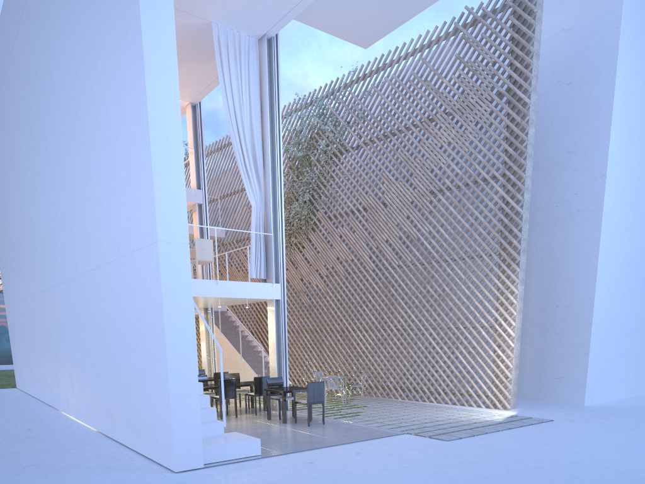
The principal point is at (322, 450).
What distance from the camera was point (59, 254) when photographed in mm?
5065

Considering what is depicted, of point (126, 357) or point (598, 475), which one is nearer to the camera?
point (598, 475)

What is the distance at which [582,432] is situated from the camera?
4483 millimetres

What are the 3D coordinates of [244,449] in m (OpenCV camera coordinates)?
(-0.55, -0.01, 3.63)

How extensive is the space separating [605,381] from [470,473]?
4.09 metres

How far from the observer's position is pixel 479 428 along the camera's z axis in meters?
4.67

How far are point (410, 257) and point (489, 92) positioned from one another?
5.87ft

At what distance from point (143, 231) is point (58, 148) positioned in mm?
2250

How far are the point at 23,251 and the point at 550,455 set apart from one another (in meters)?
6.77

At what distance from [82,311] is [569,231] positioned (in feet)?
17.4

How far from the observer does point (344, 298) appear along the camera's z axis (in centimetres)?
728

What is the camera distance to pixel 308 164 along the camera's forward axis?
24.2ft

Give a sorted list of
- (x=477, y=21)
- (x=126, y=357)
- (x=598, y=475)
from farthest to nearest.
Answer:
(x=477, y=21)
(x=126, y=357)
(x=598, y=475)

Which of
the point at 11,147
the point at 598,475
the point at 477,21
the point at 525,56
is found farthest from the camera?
the point at 11,147

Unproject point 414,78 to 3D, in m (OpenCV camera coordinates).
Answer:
(1.07, -4.32, 6.02)

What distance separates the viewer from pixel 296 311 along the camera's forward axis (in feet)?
26.5

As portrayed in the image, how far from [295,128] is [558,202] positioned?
12.9 ft

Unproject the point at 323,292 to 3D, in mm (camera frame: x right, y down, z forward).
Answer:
(14, -2312, 7569)

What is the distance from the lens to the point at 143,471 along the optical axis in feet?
11.1

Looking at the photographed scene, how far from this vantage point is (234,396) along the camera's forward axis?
541cm

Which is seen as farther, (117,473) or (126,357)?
(126,357)

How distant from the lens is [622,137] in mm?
5606
